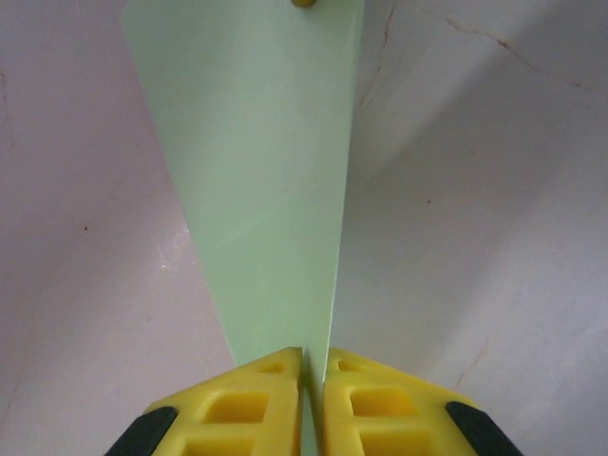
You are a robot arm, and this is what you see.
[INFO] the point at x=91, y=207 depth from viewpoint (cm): 13.8
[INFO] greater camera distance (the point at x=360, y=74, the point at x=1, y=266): point at x=1, y=266
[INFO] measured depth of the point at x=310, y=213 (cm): 11.6
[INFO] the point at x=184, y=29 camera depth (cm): 13.6
